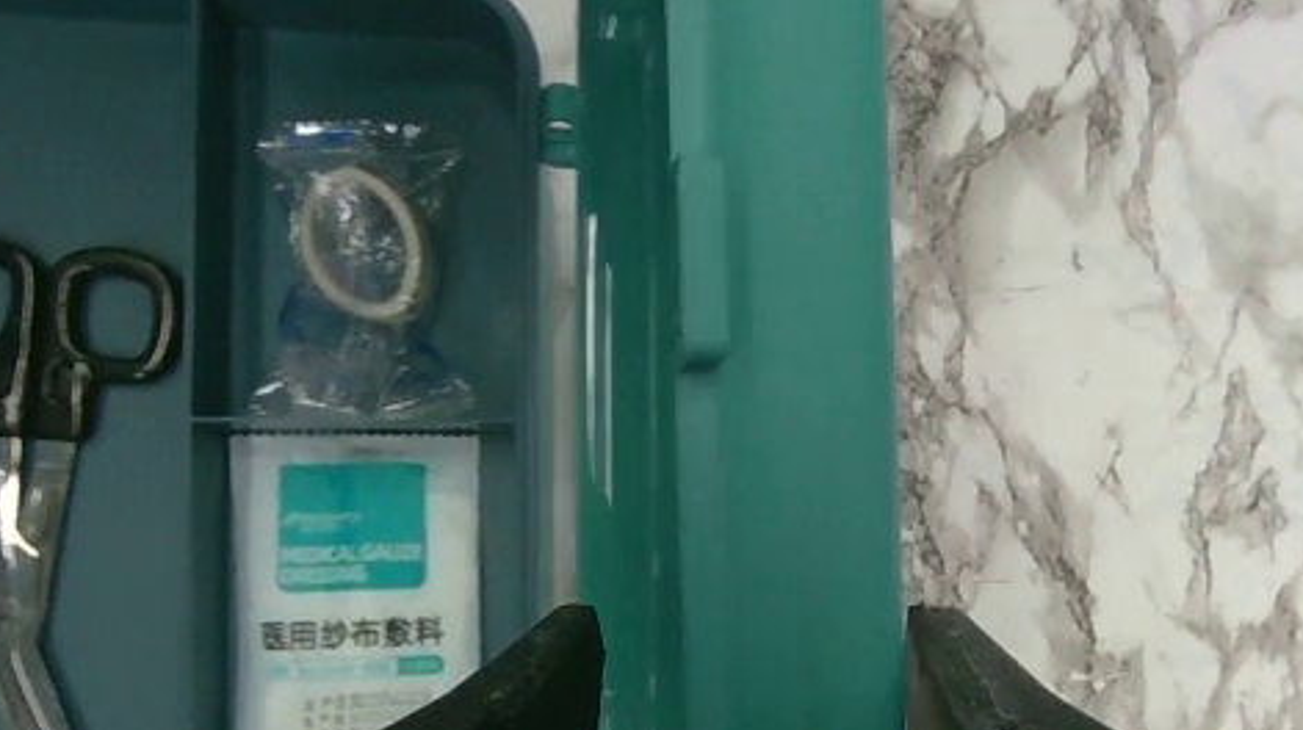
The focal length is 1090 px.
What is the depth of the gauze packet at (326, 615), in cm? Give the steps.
Real size ≈ 5.8 cm
Endpoints: (233, 615), (479, 615)
Size in the image = 479 - 233 = 246 px
Depth = focal length * real size / size in the image = 1090 * 5.8 / 246 = 25.7 cm
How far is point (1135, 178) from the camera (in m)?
0.423
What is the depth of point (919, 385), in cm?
40.4
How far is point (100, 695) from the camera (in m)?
0.260
